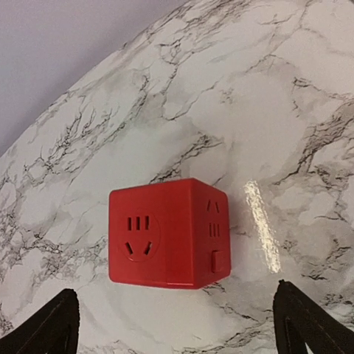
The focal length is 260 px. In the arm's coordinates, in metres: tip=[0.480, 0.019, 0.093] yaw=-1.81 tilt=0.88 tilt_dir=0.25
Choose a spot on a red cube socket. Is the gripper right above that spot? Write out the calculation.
Red cube socket: at (166, 234)
Spot straight below the gripper: (219, 286)
Offset right in the image: about -0.018 m
Offset up in the image: about 0.032 m
Image right, in the arm's axes = (cos(yaw), sin(yaw)) = (cos(-1.81), sin(-1.81)) = (-0.237, -0.972)
Image up, in the arm's axes = (-sin(yaw), cos(yaw)) = (0.972, -0.237)
Move = offset right * image right + offset up * image up = -0.018 * (-0.237, -0.972) + 0.032 * (0.972, -0.237) = (0.035, 0.010) m
New position = tip + move = (0.480, 0.019) + (0.035, 0.010) = (0.515, 0.029) m
Distance to move = sqrt(0.035^2 + 0.010^2) = 0.036 m
Lined up (within 0.02 m)? 0.036 >= 0.02, so no
